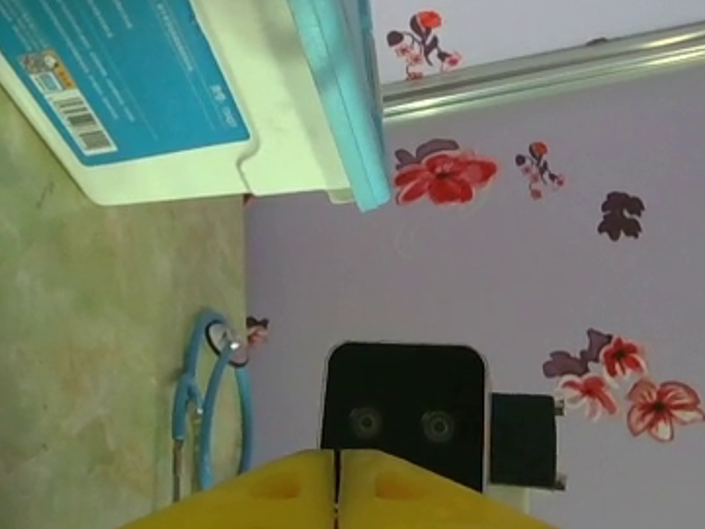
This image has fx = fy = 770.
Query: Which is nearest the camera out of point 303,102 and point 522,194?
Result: Point 303,102.
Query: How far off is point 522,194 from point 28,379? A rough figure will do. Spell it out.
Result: Twenty-three inches.
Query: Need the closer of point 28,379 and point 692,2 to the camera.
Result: Point 28,379.
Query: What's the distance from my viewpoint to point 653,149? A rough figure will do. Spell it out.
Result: Thirty-two inches.
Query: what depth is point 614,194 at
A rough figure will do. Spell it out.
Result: Thirty-two inches.
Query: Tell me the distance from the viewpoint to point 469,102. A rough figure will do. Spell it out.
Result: Thirty-four inches.
